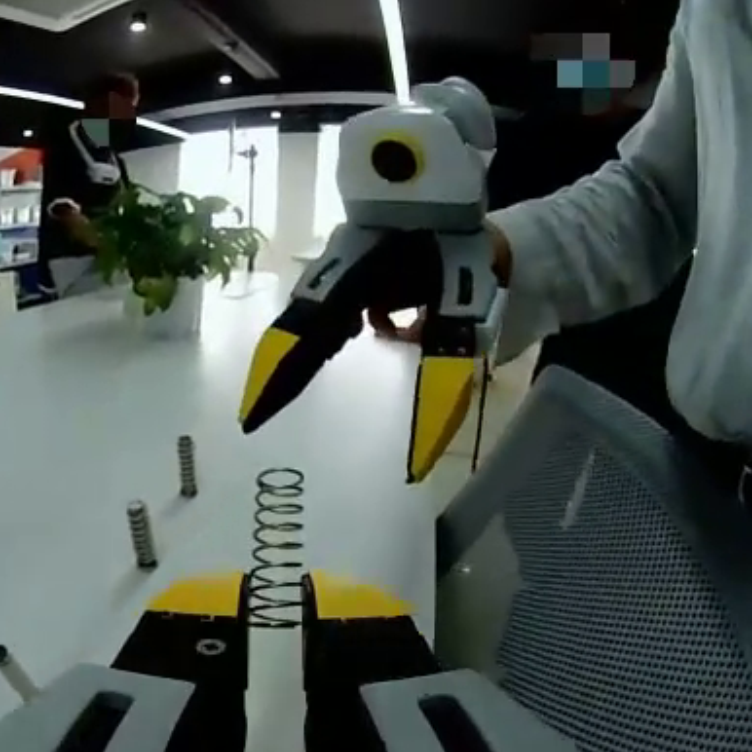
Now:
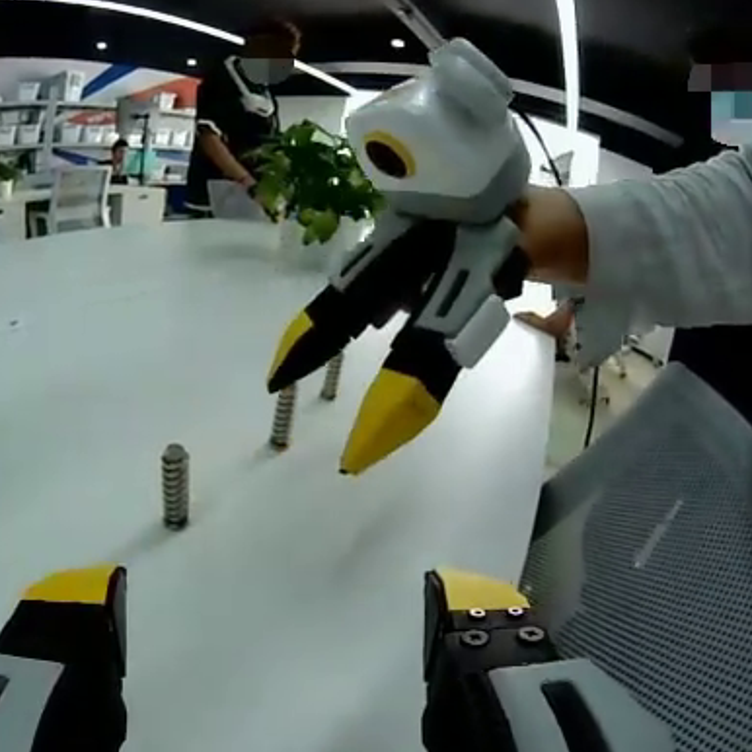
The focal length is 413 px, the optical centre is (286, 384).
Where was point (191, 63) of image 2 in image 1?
[28, 134]
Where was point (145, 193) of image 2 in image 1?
out of view
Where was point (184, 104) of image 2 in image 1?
[24, 178]
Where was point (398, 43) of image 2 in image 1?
[226, 79]
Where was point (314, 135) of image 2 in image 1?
[140, 198]
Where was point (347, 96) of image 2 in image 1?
[182, 141]
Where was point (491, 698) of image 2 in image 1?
on the gripper
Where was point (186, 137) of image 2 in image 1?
[30, 212]
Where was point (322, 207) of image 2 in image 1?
[157, 273]
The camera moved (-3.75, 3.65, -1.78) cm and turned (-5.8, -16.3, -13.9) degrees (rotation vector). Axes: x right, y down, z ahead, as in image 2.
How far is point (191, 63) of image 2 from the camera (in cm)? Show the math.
Same point in image 1: (28, 134)
Lens distortion: too large to triangulate
Depth by eye ≈ 422.9 cm
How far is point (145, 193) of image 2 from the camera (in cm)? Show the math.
Same point in image 1: out of view, so can't triangulate
Depth by eye ≈ 285.6 cm
